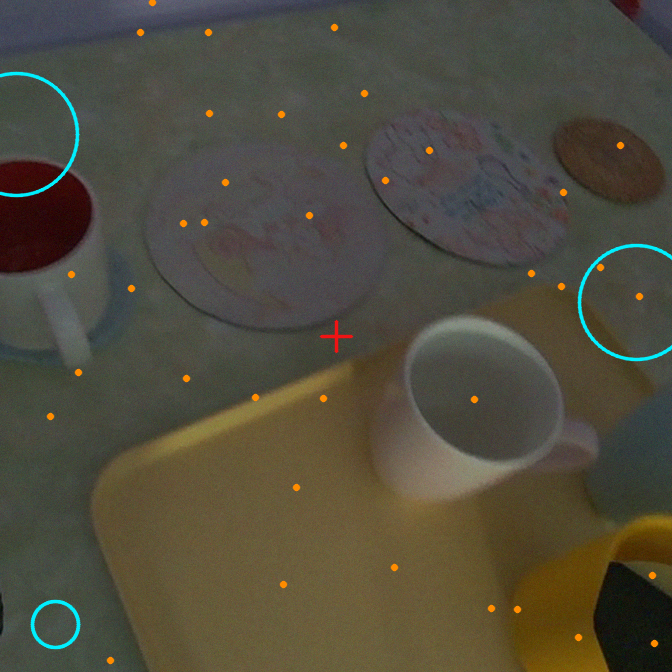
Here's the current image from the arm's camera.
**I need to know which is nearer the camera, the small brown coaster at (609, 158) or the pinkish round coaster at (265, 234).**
the pinkish round coaster

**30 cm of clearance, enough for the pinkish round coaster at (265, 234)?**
yes

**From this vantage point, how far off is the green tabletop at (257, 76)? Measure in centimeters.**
55.2 cm

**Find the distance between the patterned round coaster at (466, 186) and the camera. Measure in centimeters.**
52.3 cm

